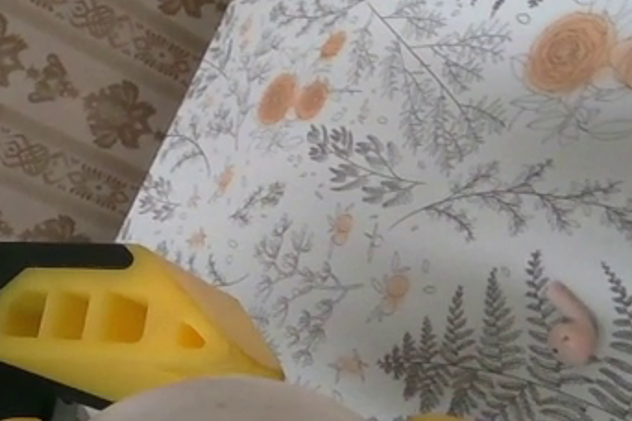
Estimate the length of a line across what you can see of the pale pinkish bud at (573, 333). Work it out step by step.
Actual size ≈ 2.7 cm
Edge pixels: (571, 291), (575, 365)
Size in pixels = √((575 - 571)² + (365 - 291)²) = 74 px
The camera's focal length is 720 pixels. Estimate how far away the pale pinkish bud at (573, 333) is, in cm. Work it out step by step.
Distance from the camera = focal length · actual size / size in pixels = 720 · 2.7 / 74 = 26.3 cm
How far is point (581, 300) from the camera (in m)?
0.267
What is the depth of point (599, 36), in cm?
30.5
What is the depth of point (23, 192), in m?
0.664
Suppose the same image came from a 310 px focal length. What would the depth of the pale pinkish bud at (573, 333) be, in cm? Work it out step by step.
Distance from the camera = focal length · actual size / size in pixels = 310 · 2.7 / 74 = 11.3 cm
